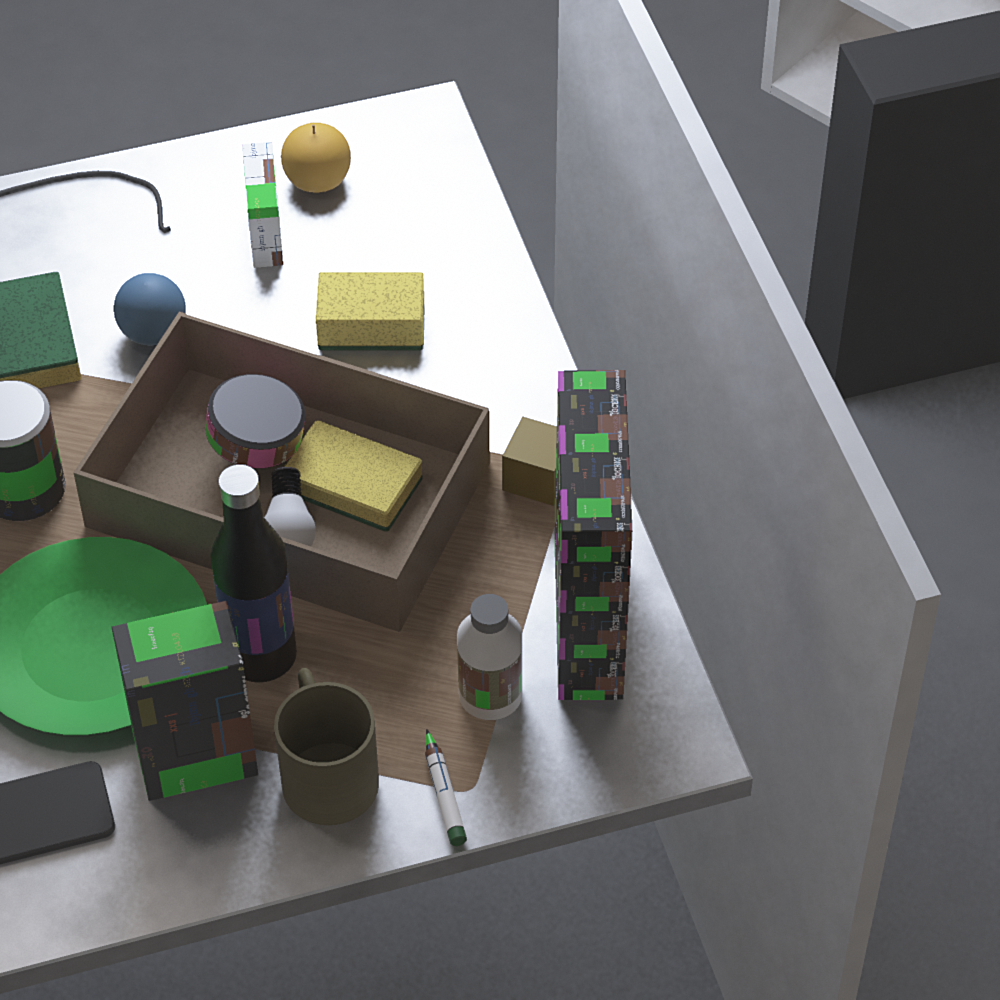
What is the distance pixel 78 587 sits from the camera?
226.4 cm

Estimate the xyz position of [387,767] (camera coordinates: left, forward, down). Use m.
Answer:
(0.091, 2.155, 0.217)

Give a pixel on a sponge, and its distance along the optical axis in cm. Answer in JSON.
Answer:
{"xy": [355, 475], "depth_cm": 230.7}

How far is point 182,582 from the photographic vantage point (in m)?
2.251

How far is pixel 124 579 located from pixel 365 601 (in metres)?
0.213

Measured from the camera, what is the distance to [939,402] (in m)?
3.511

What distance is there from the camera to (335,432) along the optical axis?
2.338 metres

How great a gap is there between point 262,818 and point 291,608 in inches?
6.86

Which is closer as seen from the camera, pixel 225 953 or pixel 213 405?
pixel 213 405

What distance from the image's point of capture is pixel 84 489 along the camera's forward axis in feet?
7.434

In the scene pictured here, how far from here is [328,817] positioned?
2.112m

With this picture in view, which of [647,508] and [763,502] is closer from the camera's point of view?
[763,502]

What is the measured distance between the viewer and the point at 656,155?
7.936 ft

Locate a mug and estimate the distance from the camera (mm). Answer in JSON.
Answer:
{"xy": [326, 751], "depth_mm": 2160}

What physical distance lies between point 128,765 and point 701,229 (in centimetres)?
68.3

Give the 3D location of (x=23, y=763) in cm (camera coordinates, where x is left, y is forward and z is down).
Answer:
(38.8, 216.0, 21.5)

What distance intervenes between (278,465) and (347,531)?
98 millimetres

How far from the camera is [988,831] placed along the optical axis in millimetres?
3099
